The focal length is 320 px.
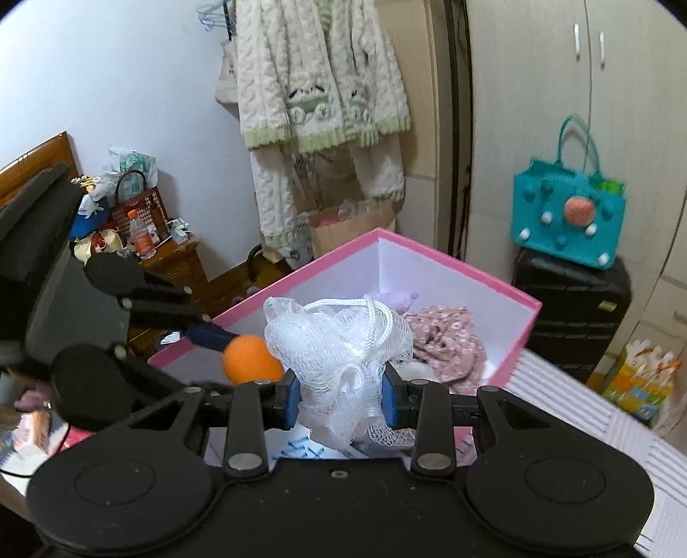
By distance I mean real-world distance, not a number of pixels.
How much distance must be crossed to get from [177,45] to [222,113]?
0.410 meters

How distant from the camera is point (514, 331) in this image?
10.73 inches

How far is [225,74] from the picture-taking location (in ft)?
3.447

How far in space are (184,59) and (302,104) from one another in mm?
738

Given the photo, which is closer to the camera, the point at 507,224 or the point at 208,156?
the point at 507,224

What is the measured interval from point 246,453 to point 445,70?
1218 millimetres

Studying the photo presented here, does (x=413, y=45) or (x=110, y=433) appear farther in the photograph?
(x=413, y=45)

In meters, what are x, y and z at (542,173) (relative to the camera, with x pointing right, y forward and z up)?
(0.552, 0.689, 0.337)

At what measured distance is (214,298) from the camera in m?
1.493

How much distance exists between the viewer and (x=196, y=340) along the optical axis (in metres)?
0.212

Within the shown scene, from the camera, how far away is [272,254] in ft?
4.845

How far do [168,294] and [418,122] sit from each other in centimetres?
109.1

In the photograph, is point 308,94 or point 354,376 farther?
point 308,94

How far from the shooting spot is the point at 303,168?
1.428m

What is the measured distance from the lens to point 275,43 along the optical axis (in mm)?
626

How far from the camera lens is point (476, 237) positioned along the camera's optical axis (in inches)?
39.42

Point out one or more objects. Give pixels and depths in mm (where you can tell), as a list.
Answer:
- striped white table (571, 412): 262 mm
- white mesh bath pouf (339, 356)
- teal felt tote (567, 215): 580 mm

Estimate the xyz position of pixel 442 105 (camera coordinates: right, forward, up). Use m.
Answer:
(0.361, 0.925, 0.670)
